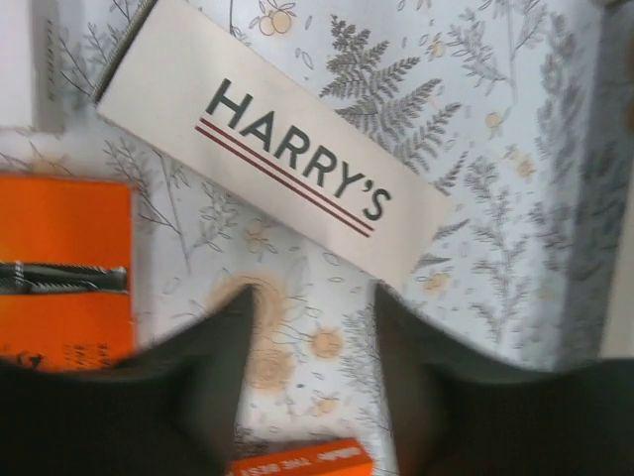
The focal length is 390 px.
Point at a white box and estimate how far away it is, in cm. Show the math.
Location: (183, 86)
Endpoints: (241, 198), (307, 91)
Size in the image = √((307 − 241)² + (198 − 91)²) = 126 px
Real size ≈ 5.6 cm
Distance from the camera = focal length × real size / size in the image = 390 × 5.6 / 126 = 17.3 cm
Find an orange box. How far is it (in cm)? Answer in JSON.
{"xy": [340, 458], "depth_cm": 24.4}
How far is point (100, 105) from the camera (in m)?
0.15
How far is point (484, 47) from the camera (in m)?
0.23
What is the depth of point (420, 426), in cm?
7.5
